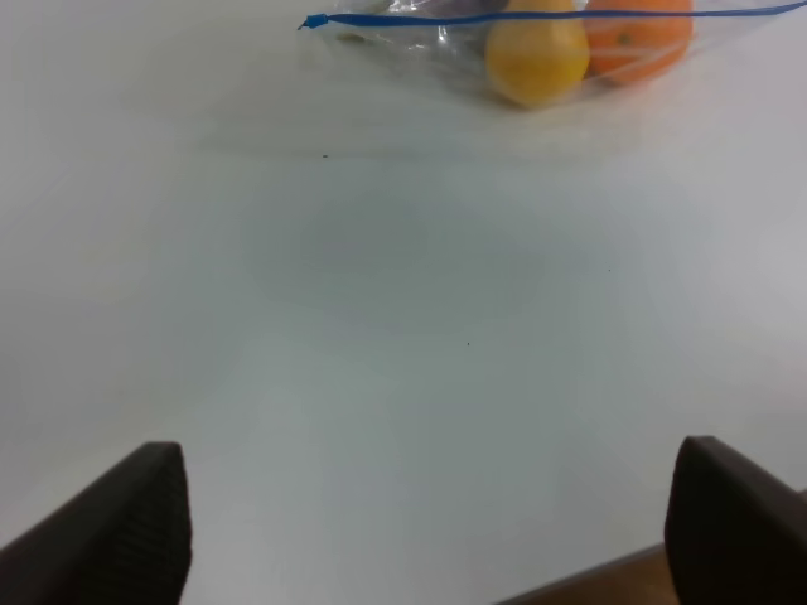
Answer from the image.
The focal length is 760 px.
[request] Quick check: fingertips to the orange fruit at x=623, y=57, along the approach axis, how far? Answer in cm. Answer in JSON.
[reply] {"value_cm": 40.4}
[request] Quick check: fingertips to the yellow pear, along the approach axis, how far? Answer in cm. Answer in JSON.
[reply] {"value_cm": 37.7}
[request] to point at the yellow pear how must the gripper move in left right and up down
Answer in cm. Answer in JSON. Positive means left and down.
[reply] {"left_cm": -7.4, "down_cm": -3.3}
